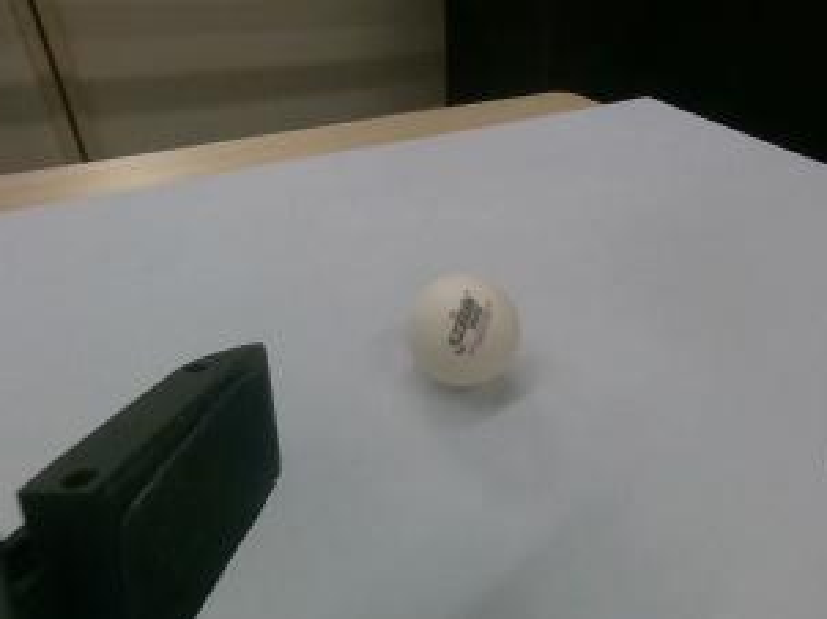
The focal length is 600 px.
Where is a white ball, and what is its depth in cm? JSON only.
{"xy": [461, 321], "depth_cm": 19.3}
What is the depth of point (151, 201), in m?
0.302
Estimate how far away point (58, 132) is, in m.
1.216
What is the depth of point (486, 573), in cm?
16.2
